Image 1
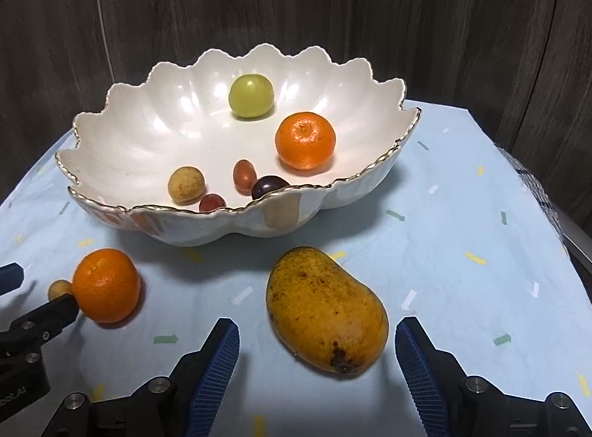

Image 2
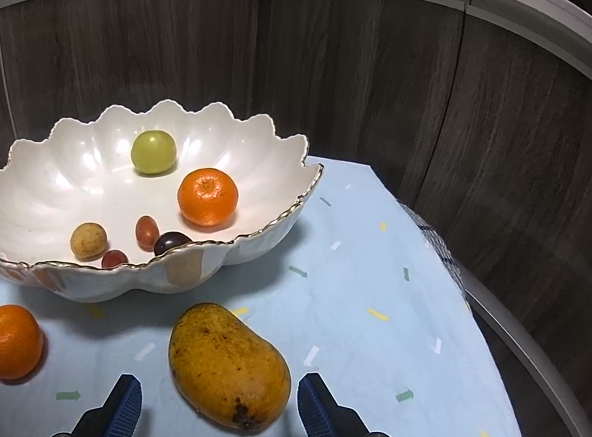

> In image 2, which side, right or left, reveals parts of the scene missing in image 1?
right
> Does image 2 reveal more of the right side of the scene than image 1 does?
yes
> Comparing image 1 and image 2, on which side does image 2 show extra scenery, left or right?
right
